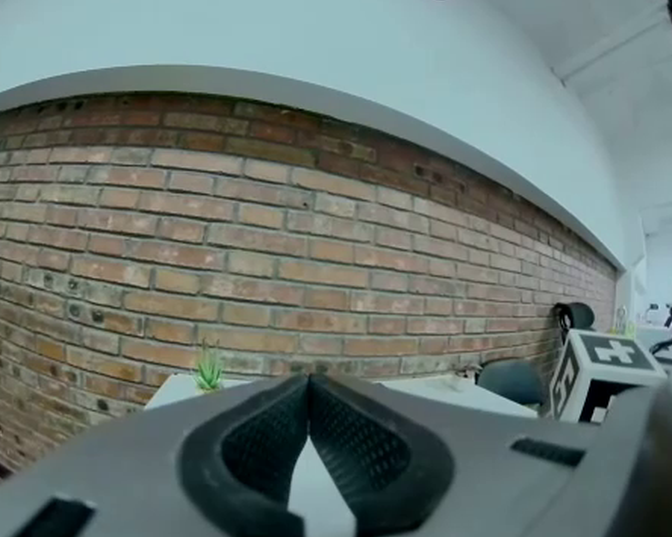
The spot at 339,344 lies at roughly 0.559 metres from the camera.
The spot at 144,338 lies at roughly 0.402 metres from the camera.
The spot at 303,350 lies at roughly 0.528 metres from the camera.
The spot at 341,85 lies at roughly 0.436 metres from the camera.
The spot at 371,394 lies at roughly 0.088 metres from the camera.
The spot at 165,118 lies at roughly 0.426 metres from the camera.
